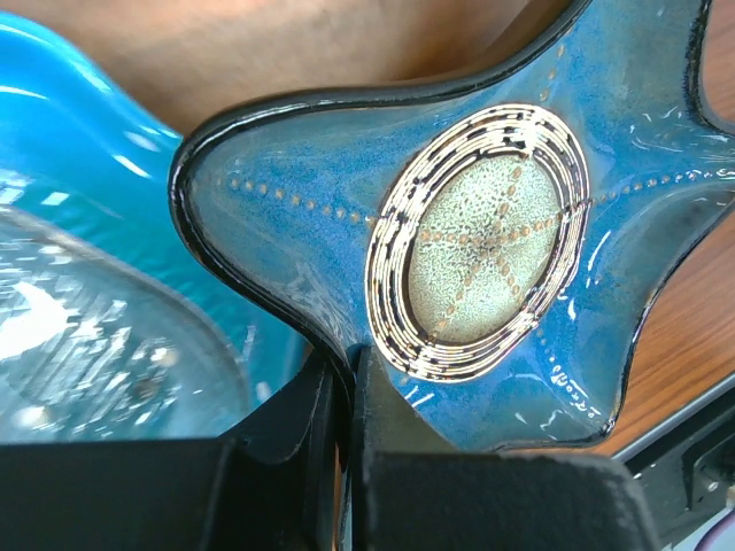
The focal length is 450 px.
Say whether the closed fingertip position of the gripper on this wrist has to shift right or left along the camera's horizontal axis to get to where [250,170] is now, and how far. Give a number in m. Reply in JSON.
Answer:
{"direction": "left", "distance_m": 0.021}

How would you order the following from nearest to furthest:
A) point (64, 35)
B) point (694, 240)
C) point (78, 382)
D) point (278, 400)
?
point (278, 400), point (64, 35), point (78, 382), point (694, 240)

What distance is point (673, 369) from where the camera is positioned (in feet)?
0.965

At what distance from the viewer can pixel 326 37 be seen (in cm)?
14.0

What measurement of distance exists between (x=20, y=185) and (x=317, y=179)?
0.252 ft

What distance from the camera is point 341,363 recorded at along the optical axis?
10.8cm

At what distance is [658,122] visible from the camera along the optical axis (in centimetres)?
16.4

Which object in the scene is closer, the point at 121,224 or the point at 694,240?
the point at 121,224

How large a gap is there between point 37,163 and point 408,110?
0.322 feet

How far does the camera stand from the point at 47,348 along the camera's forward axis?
0.432ft

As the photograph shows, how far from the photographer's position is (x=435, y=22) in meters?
0.152

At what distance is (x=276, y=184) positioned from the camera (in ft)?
0.366

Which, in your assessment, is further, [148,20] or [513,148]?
[513,148]

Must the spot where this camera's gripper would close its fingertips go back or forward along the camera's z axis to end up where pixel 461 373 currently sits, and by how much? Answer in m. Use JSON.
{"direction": "forward", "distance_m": 0.031}

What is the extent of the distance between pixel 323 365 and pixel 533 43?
111 millimetres

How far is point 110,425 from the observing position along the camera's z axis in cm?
14.8

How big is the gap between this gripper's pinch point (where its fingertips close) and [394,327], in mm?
18

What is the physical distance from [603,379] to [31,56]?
0.224 m

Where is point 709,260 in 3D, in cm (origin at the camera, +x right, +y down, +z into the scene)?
(19.9, -1.2, 26.4)

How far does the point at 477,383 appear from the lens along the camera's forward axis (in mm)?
184

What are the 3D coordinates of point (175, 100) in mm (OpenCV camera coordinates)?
(-59, -53, 131)

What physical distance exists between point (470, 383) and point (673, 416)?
0.751ft

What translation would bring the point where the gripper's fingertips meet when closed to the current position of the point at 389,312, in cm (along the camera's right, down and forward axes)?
(1.3, -1.3, 0.3)

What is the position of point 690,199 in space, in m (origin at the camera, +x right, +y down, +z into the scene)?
(0.128, -0.033, 0.180)

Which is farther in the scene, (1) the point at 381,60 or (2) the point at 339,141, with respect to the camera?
(1) the point at 381,60

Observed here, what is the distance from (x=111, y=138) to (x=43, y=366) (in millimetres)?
73

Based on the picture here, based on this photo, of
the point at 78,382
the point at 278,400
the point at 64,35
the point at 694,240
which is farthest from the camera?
the point at 694,240
